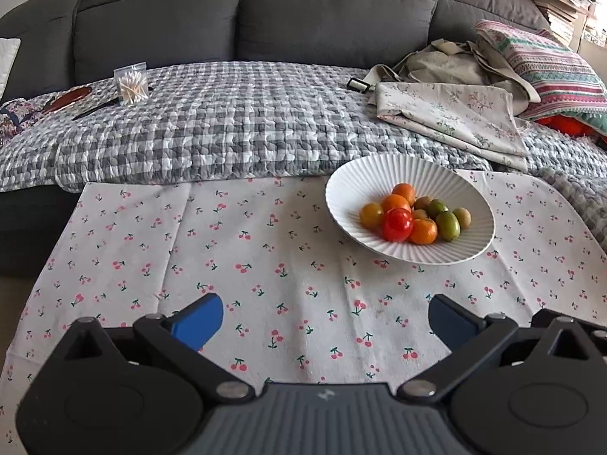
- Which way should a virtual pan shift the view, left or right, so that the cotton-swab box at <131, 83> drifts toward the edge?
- right
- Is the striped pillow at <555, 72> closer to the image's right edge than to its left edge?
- yes
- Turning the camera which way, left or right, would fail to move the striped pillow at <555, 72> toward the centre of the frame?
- left
